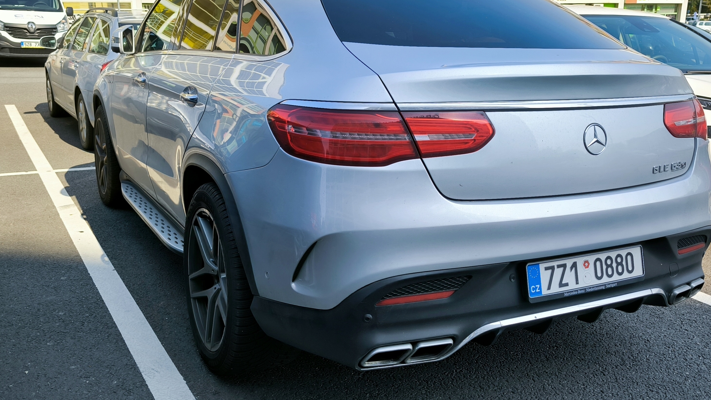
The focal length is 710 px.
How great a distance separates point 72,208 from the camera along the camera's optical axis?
5558 millimetres

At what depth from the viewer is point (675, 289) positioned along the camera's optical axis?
2.64 m

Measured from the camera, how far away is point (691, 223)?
2645mm

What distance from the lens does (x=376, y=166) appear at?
84.9 inches

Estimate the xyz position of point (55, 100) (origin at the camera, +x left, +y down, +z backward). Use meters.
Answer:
(3.93, -1.30, -9.50)

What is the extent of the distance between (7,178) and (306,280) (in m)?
5.24

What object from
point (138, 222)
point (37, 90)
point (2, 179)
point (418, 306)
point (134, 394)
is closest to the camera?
point (418, 306)

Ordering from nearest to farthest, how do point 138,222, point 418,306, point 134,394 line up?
point 418,306, point 134,394, point 138,222

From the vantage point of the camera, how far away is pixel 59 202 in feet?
18.9

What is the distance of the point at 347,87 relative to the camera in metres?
2.23

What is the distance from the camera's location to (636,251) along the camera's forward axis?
2.52 m

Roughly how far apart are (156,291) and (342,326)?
1976mm

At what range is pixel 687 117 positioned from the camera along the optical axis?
2.65 m

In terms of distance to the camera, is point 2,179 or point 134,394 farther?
point 2,179

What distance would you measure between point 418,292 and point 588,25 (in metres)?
1.65

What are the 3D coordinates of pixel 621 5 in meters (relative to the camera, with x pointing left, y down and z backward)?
(-18.33, -13.42, -47.84)

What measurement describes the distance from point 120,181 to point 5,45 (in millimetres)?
14417

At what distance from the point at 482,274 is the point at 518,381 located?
896 millimetres

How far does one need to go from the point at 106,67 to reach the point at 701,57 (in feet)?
15.4

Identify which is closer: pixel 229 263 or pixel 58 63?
pixel 229 263

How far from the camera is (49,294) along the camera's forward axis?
388cm

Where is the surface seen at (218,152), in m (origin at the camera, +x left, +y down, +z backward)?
(0.51, -0.18, -2.70)

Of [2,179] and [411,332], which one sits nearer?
[411,332]
